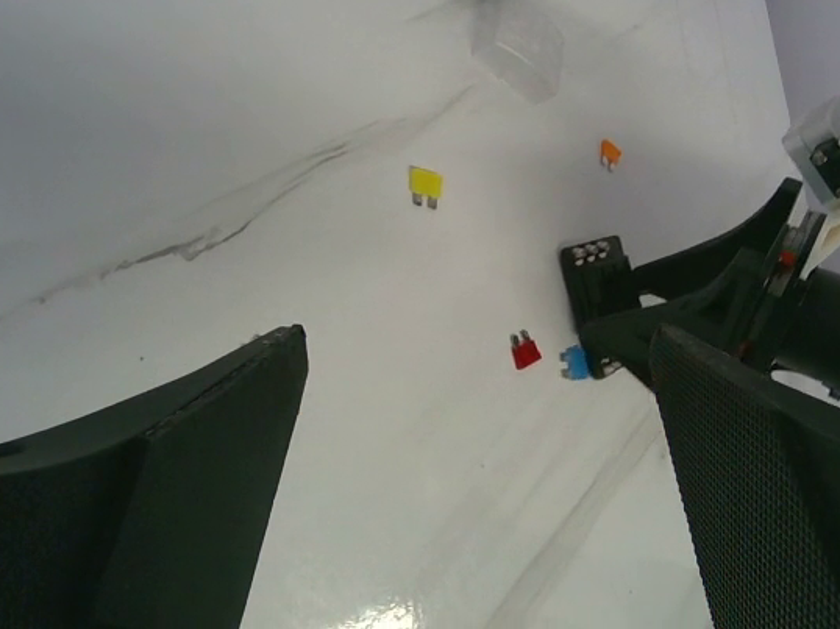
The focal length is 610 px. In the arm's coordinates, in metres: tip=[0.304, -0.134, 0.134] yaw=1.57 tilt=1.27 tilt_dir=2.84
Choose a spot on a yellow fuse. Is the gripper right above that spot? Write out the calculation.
Yellow fuse: pixel (423, 181)
Spot straight below the gripper: (236, 367)
Offset right in the image ≈ 0.089 m
Offset up in the image ≈ 0.103 m
Image right, in the arm's axes = (cos(yaw), sin(yaw)) = (cos(1.57), sin(1.57)) = (0.001, 1.000)
Image up, in the arm's axes = (-sin(yaw), cos(yaw)) = (-1.000, 0.001)
Move = offset right × image right + offset up × image up = 0.089 × (0.001, 1.000) + 0.103 × (-1.000, 0.001) = (-0.103, 0.089) m
Goal = tip + move = (0.304, -0.134) + (-0.103, 0.089) = (0.201, -0.045) m
Length of the move = √((-0.103)² + 0.089²) = 0.136 m
Lined up (within 0.02 m)? 0.136 ≥ 0.02, so no
